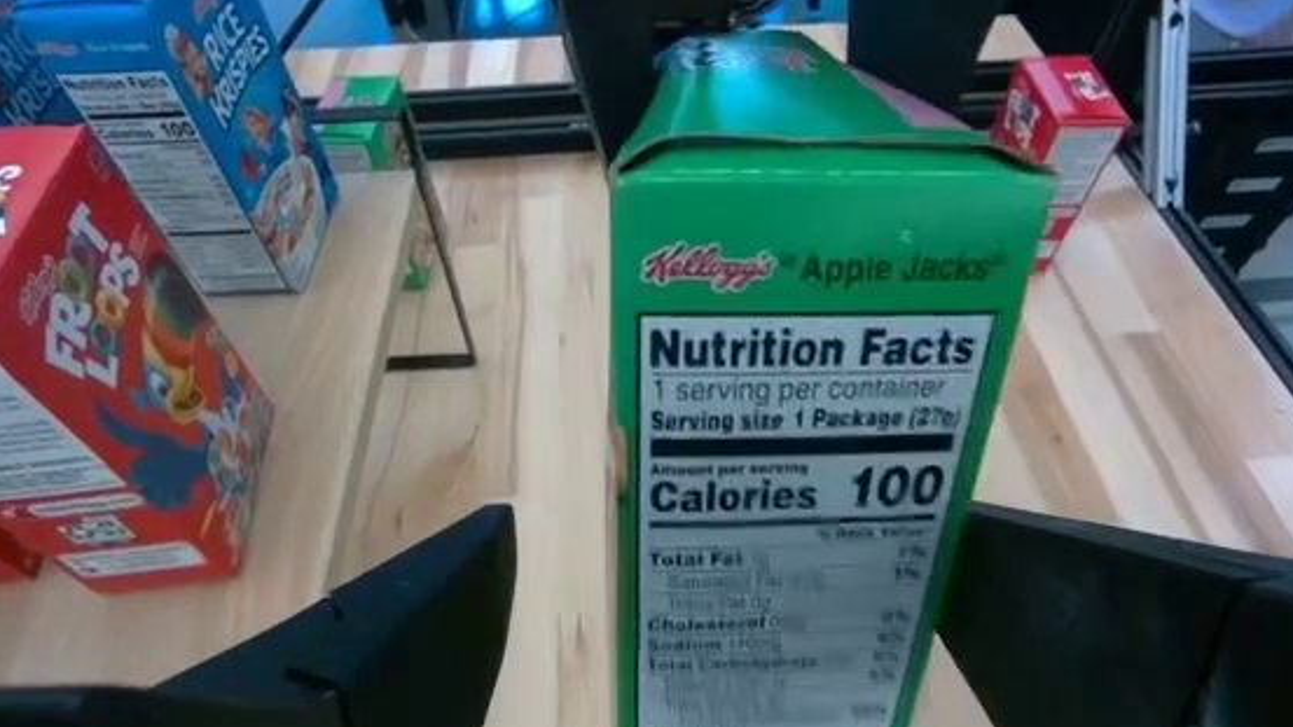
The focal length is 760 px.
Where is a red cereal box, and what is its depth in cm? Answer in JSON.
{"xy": [1062, 120], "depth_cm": 43.8}
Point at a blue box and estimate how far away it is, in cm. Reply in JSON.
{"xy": [157, 50], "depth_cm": 23.6}
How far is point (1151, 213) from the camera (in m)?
0.57
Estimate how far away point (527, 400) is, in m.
0.48
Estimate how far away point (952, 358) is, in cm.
8.2
